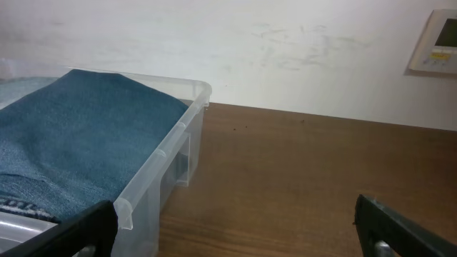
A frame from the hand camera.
(1) How far should I advance the hand so its fingertips are level with the denim at [84, 128] (cm)? Tell me briefly.
Solution: 17.0 cm.
(2) Checking alignment with the denim at [84, 128]: does the arm go left or right? Tell me briefly.
Solution: Should be left.
